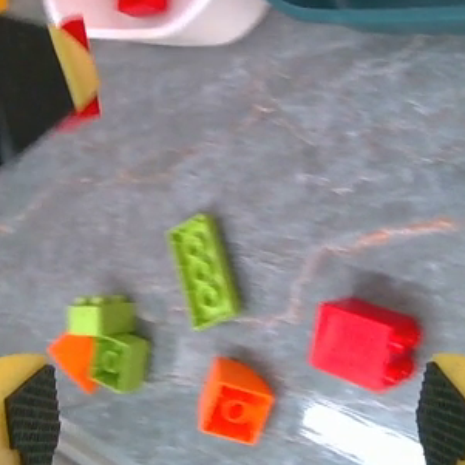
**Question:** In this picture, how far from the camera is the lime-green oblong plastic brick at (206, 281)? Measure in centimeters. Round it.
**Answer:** 36 centimeters.

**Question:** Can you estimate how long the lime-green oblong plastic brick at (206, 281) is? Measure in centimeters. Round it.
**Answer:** 6 centimeters.

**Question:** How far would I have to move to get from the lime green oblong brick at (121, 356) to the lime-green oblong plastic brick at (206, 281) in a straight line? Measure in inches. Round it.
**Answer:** 3 inches.

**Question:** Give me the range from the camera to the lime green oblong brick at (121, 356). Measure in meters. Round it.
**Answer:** 0.39 meters.

